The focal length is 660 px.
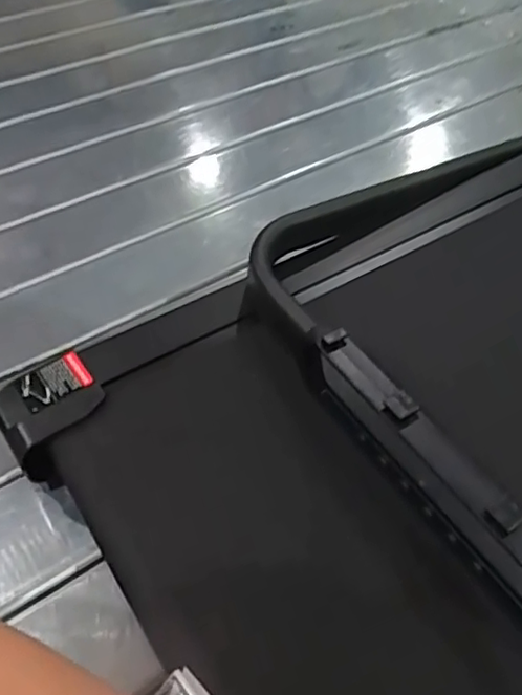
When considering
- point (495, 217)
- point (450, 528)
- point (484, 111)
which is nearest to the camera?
point (450, 528)

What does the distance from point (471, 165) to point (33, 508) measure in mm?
548

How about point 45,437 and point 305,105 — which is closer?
point 45,437

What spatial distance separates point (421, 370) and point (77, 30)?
0.854 meters

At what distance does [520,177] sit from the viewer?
0.702 metres

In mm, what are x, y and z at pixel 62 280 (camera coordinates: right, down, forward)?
(-209, -71, 705)

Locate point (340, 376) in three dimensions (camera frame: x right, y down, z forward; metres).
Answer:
(0.055, 0.020, 0.457)

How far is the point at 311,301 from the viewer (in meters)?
0.573

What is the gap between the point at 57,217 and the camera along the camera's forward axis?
77.6 cm

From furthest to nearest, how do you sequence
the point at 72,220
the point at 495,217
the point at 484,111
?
the point at 484,111, the point at 72,220, the point at 495,217

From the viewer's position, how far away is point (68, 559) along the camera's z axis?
48.9 centimetres

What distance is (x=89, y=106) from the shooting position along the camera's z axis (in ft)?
3.154

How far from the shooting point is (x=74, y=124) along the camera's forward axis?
0.918 m

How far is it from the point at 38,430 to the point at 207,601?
0.579 ft

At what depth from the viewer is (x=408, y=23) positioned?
3.787ft

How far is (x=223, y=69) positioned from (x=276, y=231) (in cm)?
56.8

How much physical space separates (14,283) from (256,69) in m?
0.570

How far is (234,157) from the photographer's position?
84.0cm

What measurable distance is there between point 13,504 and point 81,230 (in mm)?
350

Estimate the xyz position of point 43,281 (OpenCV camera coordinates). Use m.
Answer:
(-0.226, -0.069, 0.699)

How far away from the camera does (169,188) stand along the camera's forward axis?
2.653 feet

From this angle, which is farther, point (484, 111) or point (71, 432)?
point (484, 111)

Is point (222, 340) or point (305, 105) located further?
point (305, 105)
